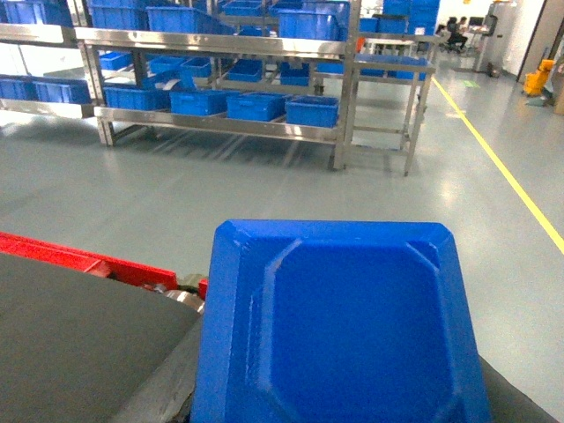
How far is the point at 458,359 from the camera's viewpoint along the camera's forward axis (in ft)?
0.199

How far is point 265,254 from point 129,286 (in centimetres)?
40.6

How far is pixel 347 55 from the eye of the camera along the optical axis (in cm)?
238.2

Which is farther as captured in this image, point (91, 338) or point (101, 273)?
point (101, 273)

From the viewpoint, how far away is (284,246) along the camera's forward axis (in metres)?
0.063

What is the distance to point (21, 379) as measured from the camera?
30.9 centimetres

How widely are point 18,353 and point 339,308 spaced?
0.388 m

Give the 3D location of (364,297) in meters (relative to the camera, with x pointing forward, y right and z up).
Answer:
(0.064, 0.013, -0.014)

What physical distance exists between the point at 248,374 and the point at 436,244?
41 mm

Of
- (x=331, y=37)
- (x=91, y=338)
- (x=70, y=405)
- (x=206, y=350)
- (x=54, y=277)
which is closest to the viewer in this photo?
(x=206, y=350)

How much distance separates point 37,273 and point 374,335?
478mm

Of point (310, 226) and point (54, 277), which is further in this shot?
point (54, 277)

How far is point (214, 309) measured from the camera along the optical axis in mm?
62

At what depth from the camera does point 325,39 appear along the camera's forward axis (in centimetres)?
225.8

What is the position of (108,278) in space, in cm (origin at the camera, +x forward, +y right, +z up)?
(45.5, -23.2, -7.3)

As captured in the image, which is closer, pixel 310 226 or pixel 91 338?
pixel 310 226

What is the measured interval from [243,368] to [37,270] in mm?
473

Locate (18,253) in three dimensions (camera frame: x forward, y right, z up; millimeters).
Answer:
(461, -352, -42)

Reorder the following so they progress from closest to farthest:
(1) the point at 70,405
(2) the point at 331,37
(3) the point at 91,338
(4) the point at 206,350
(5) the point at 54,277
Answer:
(4) the point at 206,350, (1) the point at 70,405, (3) the point at 91,338, (5) the point at 54,277, (2) the point at 331,37

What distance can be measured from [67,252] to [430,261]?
52.1 centimetres

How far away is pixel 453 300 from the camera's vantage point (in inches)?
2.47

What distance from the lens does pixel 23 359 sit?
0.325m

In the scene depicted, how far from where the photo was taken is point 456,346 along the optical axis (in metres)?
0.061
